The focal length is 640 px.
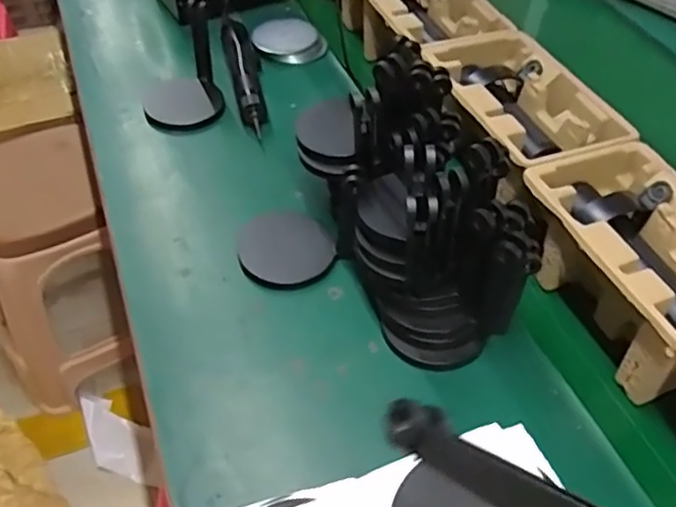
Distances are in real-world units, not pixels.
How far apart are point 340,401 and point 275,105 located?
1.454ft

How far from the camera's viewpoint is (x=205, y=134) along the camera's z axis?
79.1cm

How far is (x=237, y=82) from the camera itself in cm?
81.7

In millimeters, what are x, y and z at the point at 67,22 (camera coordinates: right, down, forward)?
(-417, -356, 988)

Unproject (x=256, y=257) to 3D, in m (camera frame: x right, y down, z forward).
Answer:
(-0.084, 0.004, 0.655)

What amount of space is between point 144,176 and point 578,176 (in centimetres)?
47.3

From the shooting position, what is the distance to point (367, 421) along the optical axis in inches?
21.55

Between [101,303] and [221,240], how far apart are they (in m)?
0.937

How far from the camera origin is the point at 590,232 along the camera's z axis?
0.552m

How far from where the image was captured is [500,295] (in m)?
0.545

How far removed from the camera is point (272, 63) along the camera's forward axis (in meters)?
0.898

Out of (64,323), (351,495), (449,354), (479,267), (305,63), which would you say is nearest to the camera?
(351,495)

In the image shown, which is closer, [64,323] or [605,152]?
[605,152]

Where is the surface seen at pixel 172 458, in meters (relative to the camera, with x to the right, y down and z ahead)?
(-0.132, 0.164, 0.513)

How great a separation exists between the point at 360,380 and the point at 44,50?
128.8cm

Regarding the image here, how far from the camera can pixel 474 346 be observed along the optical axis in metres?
0.577

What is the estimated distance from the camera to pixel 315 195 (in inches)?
28.00

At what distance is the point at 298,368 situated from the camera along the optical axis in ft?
1.917

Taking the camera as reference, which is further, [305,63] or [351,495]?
[305,63]

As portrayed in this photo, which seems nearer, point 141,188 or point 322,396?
point 322,396

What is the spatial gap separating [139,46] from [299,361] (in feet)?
1.887

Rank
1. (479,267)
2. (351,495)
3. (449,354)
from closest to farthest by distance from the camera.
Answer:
1. (351,495)
2. (479,267)
3. (449,354)

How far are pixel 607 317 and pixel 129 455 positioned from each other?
0.980 m
